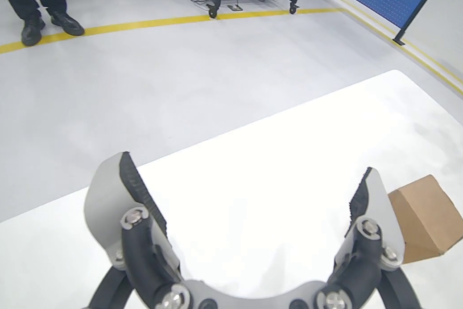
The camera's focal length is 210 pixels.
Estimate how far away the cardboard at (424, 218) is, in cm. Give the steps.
Actual size: about 8.5 cm
Opposite edges: (409, 184), (441, 255)
Size in pixels = sqrt((441 - 409)^2 + (255 - 184)^2) = 78 px
Distance from the camera = focal length * actual size / size in pixels = 210 * 8.5 / 78 = 22.9 cm
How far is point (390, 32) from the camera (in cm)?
261.0
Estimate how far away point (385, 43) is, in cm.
244.2
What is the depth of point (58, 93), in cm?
102.1
